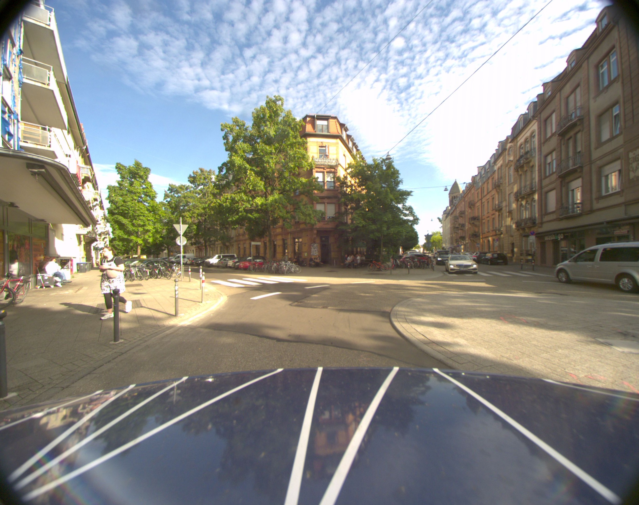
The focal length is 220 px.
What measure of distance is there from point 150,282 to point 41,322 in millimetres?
9691

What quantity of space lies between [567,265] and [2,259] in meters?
22.3

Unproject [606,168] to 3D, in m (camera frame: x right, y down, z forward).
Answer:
(19.00, -5.74, 14.91)

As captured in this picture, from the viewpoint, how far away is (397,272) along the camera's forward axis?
18.0 metres

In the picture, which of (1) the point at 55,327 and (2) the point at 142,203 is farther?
(2) the point at 142,203

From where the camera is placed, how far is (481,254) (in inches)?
1182

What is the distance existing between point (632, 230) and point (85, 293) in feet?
94.2

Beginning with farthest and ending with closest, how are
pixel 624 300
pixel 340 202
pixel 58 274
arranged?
pixel 340 202
pixel 58 274
pixel 624 300

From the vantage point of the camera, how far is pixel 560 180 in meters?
19.0

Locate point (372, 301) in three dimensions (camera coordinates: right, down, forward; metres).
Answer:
(1.72, 1.55, 7.50)

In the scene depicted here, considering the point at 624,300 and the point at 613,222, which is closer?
the point at 624,300

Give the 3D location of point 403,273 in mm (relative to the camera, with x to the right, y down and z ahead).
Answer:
(6377, 1403, 17199)

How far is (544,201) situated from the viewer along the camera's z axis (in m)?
21.9

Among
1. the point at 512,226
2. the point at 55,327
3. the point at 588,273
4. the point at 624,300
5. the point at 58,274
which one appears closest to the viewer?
the point at 55,327

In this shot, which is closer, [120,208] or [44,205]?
[44,205]

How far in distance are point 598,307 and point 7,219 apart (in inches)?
746

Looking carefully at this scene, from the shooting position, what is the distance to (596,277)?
8874 mm

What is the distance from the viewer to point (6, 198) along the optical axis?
693cm

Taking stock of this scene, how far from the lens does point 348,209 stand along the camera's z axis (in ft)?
95.2

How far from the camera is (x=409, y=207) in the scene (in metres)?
18.4

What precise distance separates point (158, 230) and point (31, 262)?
17246mm

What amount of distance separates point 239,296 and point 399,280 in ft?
29.5

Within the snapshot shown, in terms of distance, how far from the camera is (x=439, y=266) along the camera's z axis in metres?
27.0
